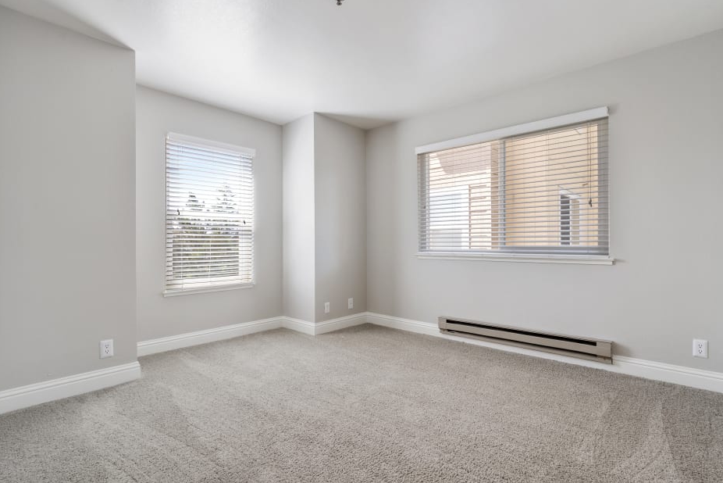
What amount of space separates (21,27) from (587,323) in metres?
4.77

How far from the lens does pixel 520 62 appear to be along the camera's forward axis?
3004 millimetres

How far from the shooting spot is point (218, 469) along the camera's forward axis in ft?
5.73

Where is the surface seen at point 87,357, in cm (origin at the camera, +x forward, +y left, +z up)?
(267, 199, -84)

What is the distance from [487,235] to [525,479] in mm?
2495

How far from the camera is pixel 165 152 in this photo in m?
3.67

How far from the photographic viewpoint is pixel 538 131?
339cm

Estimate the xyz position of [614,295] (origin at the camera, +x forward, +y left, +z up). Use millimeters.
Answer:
(2950, -2101, -451)

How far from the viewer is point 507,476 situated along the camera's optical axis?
1655 mm

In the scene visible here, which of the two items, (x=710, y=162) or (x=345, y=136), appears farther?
(x=345, y=136)

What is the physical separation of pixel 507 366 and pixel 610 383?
743 mm

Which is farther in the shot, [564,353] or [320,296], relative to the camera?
[320,296]

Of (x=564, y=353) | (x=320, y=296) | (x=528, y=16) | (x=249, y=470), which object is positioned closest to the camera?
(x=249, y=470)

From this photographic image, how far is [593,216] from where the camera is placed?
3074 mm

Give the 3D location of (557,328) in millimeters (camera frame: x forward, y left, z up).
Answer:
(3261, -1794, -797)

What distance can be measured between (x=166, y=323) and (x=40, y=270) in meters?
1.34

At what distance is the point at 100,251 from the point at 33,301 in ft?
1.62

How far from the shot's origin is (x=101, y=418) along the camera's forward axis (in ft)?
7.44

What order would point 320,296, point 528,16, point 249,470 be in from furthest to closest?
point 320,296, point 528,16, point 249,470

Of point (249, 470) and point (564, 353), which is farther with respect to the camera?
point (564, 353)

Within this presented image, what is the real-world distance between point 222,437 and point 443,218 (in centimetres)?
303

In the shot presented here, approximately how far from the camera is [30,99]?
8.17ft

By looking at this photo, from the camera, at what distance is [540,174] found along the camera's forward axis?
134 inches
